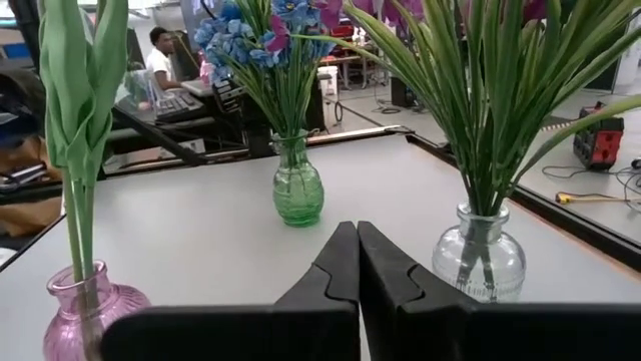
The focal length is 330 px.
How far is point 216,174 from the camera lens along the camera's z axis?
0.654 m

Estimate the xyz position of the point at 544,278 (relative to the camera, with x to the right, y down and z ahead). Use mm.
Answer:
(226, 98, 328)

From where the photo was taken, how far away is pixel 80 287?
0.572 feet

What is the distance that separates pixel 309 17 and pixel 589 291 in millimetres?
397

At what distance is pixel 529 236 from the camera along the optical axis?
0.397m

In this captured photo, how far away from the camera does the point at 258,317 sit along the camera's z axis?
0.034 meters

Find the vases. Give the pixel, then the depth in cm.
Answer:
(298,191), 44.7 cm

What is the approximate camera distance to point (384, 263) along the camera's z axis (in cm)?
7.5

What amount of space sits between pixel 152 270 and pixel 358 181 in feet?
1.150

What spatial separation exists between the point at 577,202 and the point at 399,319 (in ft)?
9.808

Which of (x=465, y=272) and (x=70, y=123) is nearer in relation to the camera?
(x=70, y=123)

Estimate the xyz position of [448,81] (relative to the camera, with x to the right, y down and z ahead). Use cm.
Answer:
(7.8, -6.4, 20.4)

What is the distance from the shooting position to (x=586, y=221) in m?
0.393

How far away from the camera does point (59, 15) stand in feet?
0.515

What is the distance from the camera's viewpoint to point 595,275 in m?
0.327

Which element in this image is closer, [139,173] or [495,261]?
[495,261]

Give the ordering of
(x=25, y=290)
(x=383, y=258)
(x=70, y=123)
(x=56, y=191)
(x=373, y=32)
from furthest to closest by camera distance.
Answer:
(x=56, y=191) > (x=25, y=290) > (x=373, y=32) > (x=70, y=123) > (x=383, y=258)

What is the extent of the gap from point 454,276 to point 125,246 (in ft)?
1.349
